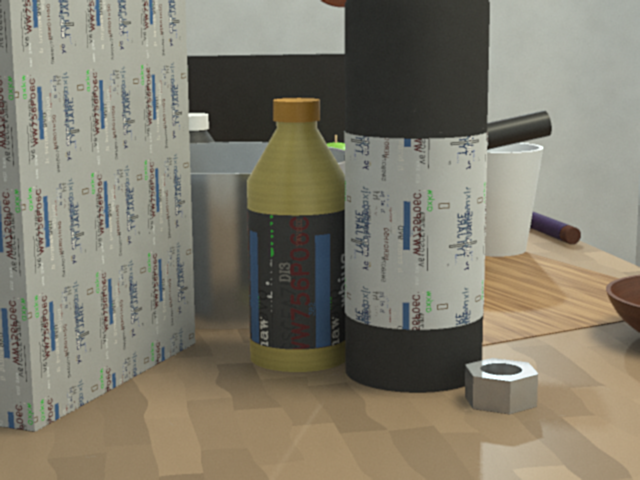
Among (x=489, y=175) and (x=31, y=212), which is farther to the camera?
(x=489, y=175)

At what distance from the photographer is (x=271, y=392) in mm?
706

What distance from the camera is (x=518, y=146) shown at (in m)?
1.124

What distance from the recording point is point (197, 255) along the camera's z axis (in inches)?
32.72

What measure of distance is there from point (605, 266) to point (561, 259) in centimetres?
4.5

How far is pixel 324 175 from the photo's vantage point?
726mm

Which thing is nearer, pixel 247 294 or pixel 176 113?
pixel 176 113

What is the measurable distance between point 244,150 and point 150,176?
279 millimetres

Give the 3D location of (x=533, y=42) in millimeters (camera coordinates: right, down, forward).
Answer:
(714, -661, 3846)

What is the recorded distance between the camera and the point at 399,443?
0.622 meters

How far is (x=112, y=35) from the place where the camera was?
2.247ft

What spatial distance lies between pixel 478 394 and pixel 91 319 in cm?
23.3

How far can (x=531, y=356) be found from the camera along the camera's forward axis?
0.775m

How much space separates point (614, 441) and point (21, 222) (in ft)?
1.119

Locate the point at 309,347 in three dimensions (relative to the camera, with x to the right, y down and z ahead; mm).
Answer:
(-7, 69, 739)

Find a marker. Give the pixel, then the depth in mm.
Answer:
(555,228), 1155 mm

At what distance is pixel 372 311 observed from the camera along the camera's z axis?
700 millimetres
